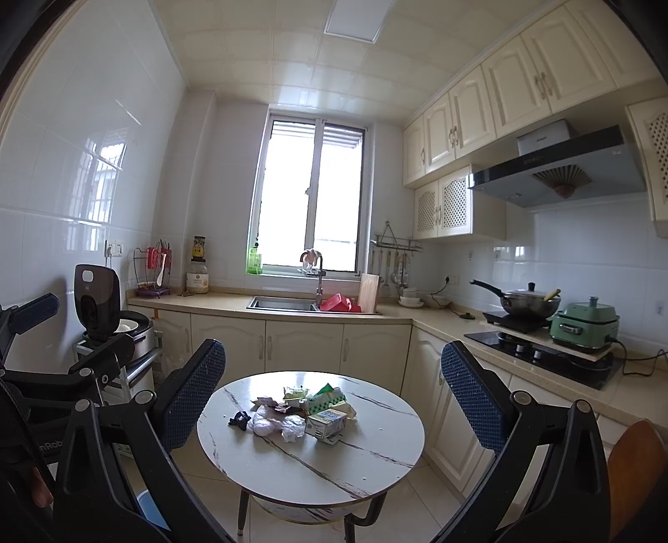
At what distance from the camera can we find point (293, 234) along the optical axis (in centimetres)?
198.8

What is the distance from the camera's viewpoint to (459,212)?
1.471m

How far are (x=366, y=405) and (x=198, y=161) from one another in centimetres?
186.4

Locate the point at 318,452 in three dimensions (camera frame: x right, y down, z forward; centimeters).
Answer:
(-2.5, 37.4, 43.6)

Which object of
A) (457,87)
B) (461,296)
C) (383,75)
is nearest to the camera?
(457,87)

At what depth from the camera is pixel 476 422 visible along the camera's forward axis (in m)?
0.074

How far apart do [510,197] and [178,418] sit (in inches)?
60.96

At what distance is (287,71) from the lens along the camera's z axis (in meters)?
1.401

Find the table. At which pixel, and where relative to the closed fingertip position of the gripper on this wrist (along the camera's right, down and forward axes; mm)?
(292, 472), offset (-73, 337, 241)

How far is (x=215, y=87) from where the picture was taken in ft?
5.034

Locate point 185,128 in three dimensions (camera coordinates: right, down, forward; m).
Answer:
(-1.097, -1.087, 1.519)

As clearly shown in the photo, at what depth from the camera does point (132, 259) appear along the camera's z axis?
121.7cm

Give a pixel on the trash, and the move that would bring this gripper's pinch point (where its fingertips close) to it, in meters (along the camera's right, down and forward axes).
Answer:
[293, 428], offset (-0.081, 0.302, 0.350)

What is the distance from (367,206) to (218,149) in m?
1.292

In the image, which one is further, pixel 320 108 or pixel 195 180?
pixel 320 108

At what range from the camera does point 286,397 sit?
1.937 ft

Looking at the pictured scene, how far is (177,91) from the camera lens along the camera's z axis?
133.6cm

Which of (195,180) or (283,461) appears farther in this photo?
(195,180)

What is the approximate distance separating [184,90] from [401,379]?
267.1cm
